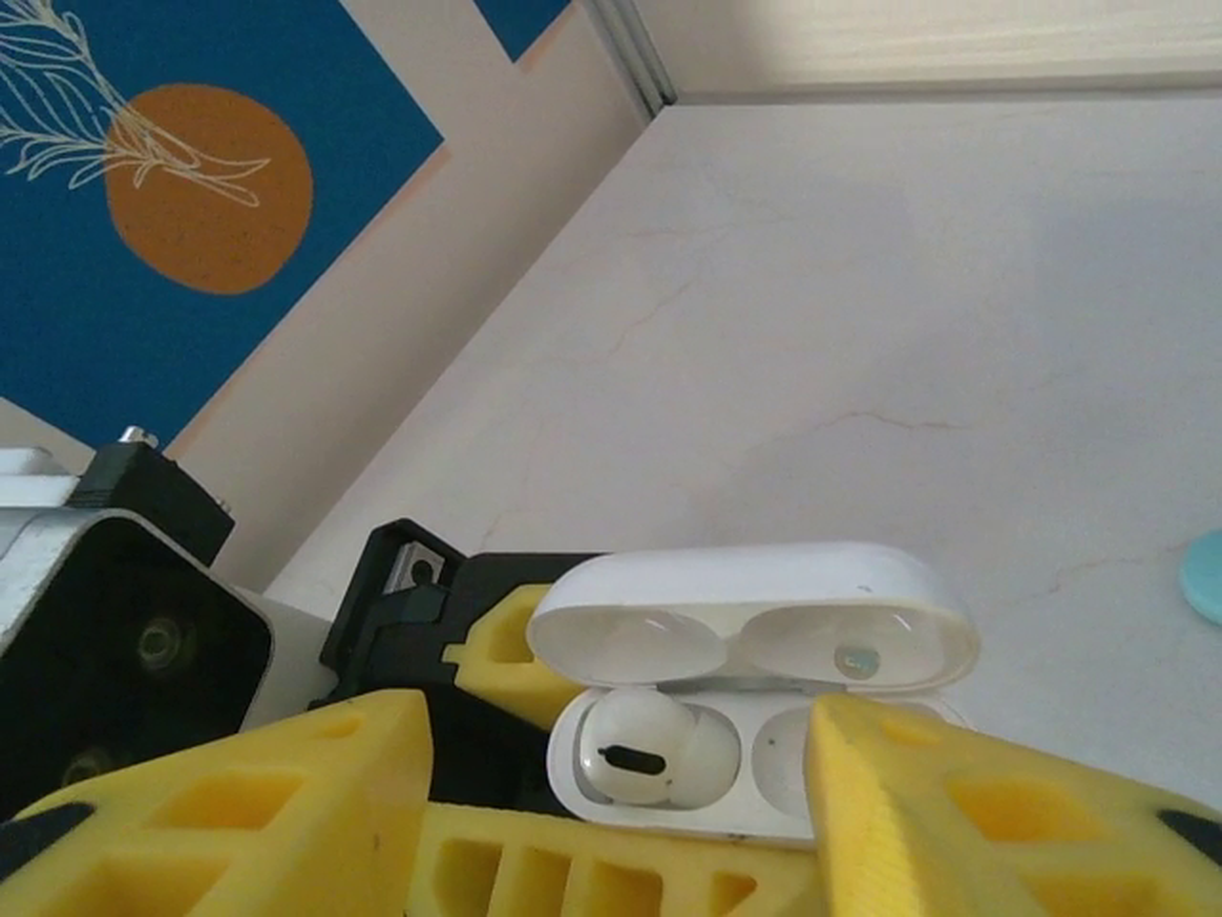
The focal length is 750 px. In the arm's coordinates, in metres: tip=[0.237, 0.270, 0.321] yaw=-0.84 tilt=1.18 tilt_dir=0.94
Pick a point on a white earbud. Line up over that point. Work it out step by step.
White earbud: at (652, 749)
Spot straight below the gripper: (641, 743)
Offset right in the picture ≈ 0.001 m
Offset up in the picture ≈ -0.001 m
Picture right, in the arm's axes = (cos(yaw), sin(yaw)) = (cos(-0.84), sin(-0.84)) = (0.667, -0.745)
Picture up, in the arm's axes = (-sin(yaw), cos(yaw)) = (0.745, 0.667)
Move = offset right * picture right + offset up * picture up = 0.001 * (0.667, -0.745) + (-0.001) * (0.745, 0.667) = (0.000, -0.001) m
Target = tip + move = (0.237, 0.270) + (0.000, -0.001) = (0.237, 0.269) m
Distance to move = sqrt(0.000^2 + (-0.001)^2) = 0.001 m
Lined up already (within 0.02 m)? 0.001 < 0.02, so yes
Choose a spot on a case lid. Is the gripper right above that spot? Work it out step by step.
Case lid: at (860, 616)
Spot straight below the gripper: (641, 743)
Offset right in the picture ≈ 0.032 m
Offset up in the picture ≈ 0.009 m
Picture right, in the arm's axes = (cos(yaw), sin(yaw)) = (cos(-0.84), sin(-0.84)) = (0.667, -0.745)
Picture up, in the arm's axes = (-sin(yaw), cos(yaw)) = (0.745, 0.667)
Move = offset right * picture right + offset up * picture up = 0.032 * (0.667, -0.745) + 0.009 * (0.745, 0.667) = (0.028, -0.018) m
Target = tip + move = (0.237, 0.270) + (0.028, -0.018) = (0.265, 0.252) m
Distance to move = sqrt(0.028^2 + (-0.018)^2) = 0.033 m
Lined up (within 0.02 m)? 0.033 >= 0.02, so no
